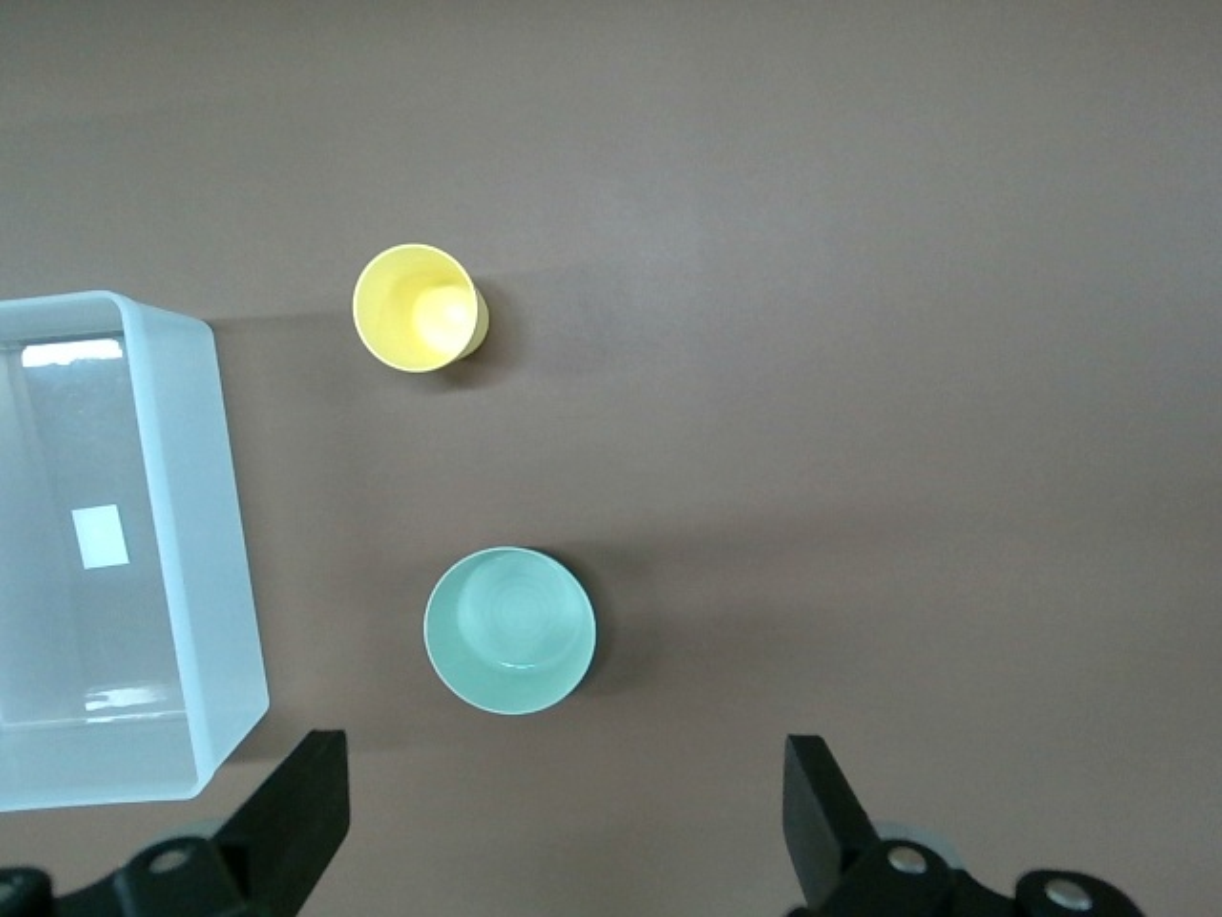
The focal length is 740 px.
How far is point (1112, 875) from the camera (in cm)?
57.1
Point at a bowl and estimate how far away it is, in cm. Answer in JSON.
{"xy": [510, 627], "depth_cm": 55.7}
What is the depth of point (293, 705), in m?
0.58
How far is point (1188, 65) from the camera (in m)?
0.49
